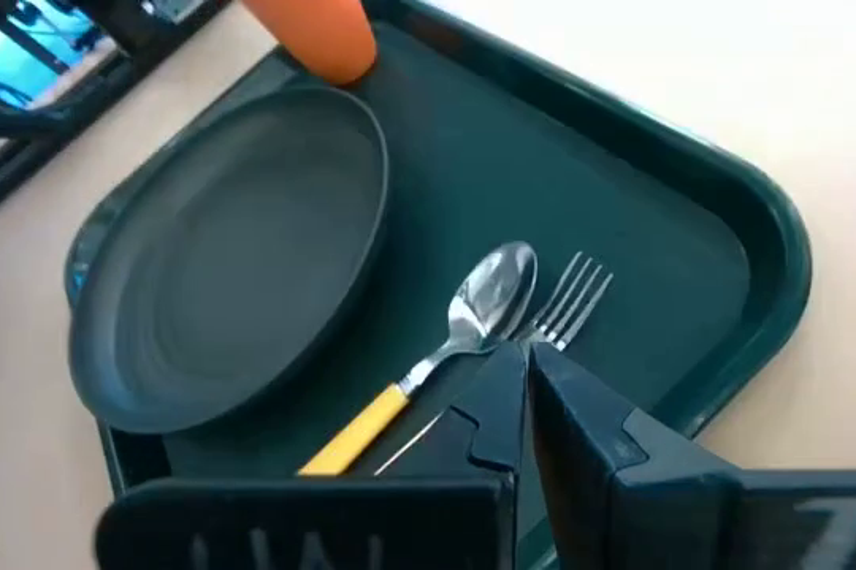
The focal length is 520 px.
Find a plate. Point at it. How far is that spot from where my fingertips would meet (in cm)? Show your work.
Where the fingertips would meet: pixel (534, 374), depth ~ 10.9 cm
Plate: pixel (219, 252), depth ~ 39.0 cm
Ahead = object depth - fingertip depth = 39.0 - 10.9 = 28.1 cm
Right of the fingertips ~ -21.3 cm
Down from the fingertips ~ -4.5 cm
Distance = sqrt(ahead**2 + right**2 + down**2) = sqrt(28.1**2 + (-21.3)**2 + (-4.5)**2) = 35.5 cm
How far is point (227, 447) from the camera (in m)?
0.322
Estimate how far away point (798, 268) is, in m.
0.238
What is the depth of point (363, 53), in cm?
41.7
